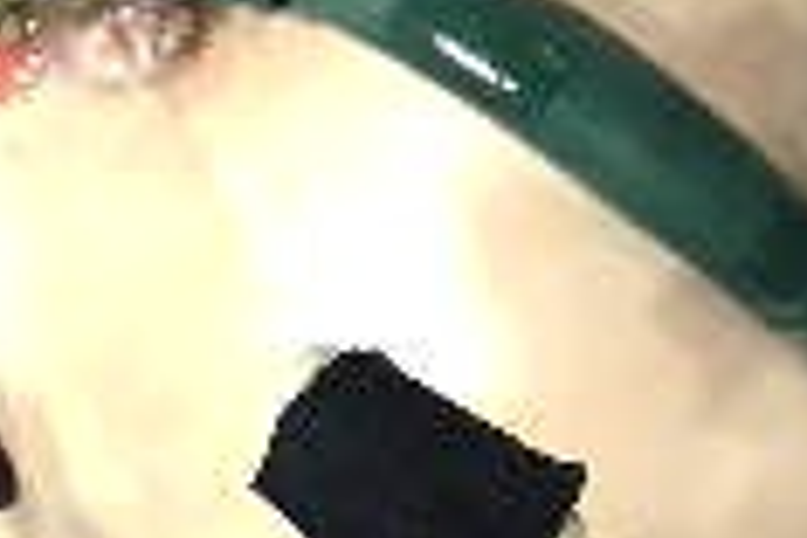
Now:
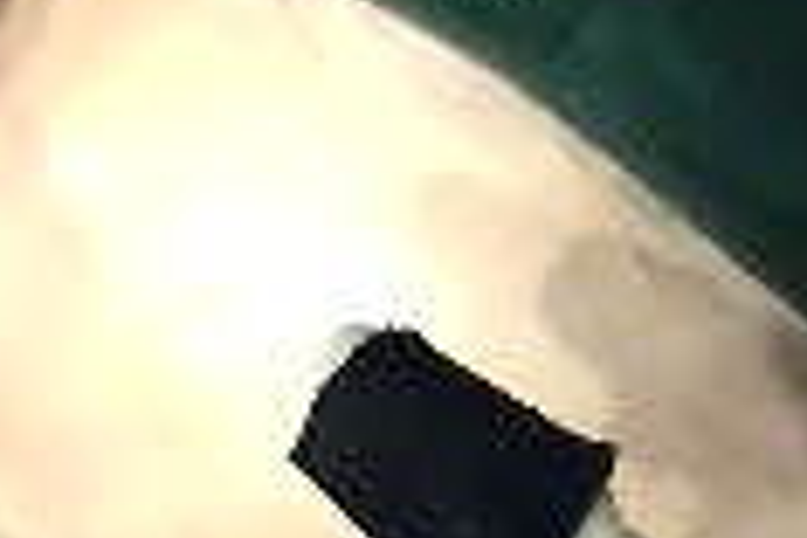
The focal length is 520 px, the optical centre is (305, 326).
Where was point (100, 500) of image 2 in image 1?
[198, 448]
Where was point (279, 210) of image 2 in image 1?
[384, 214]
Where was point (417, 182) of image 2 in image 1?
[469, 199]
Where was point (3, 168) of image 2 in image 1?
[170, 179]
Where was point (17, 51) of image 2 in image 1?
[197, 95]
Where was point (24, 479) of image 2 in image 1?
[123, 438]
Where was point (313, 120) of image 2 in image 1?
[410, 161]
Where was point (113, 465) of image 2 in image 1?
[221, 413]
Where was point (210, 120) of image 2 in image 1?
[343, 157]
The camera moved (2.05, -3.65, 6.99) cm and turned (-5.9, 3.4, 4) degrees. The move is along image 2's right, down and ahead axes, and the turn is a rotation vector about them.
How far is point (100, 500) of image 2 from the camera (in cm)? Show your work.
In image 1: (198, 448)
Lens distortion: too large to triangulate
Depth ≈ 22.8 cm
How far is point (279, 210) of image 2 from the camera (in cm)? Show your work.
In image 1: (384, 214)
Lens distortion: small
Corrected for the turn = (384, 214) rotated by (5.9, -3.4, -4) degrees = (344, 153)
Disparity in x = 344 - 279 = 65 px
Pixels from centre = 344 - 305 = 39 px
Depth = (focal length · move right - pixels from centre · move ahead) / disparity = (520 · 2.05 - 39 · 6.99) / 65 = (1066 - 272.61) / 65 = 793.39 / 65 = 12.2 cm
